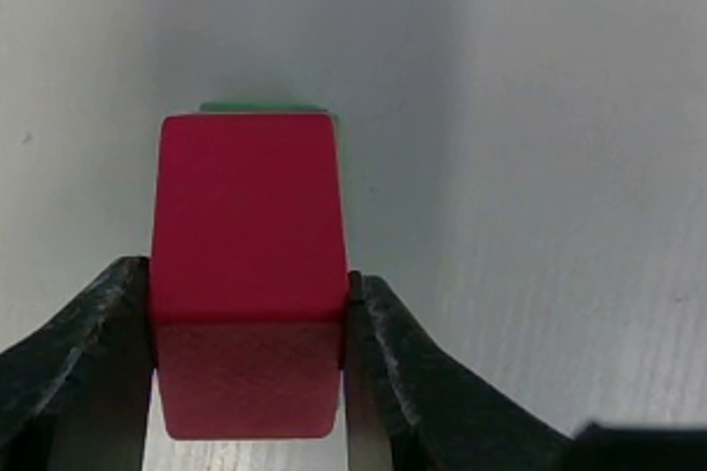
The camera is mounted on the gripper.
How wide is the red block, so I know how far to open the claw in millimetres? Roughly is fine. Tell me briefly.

Looks like 30 millimeters.

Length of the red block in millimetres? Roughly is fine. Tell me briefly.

It measures roughly 58 millimeters.

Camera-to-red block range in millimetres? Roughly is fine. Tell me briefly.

Roughly 139 millimeters from the viewpoint.

